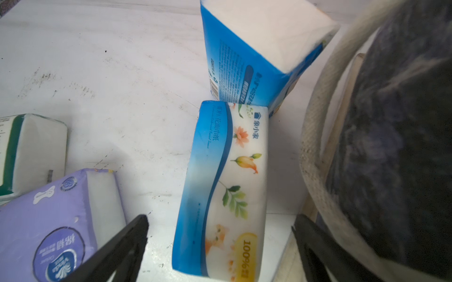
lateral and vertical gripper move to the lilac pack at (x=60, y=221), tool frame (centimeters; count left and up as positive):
(15.5, -5.0)
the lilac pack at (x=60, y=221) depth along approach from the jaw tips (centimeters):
3.7
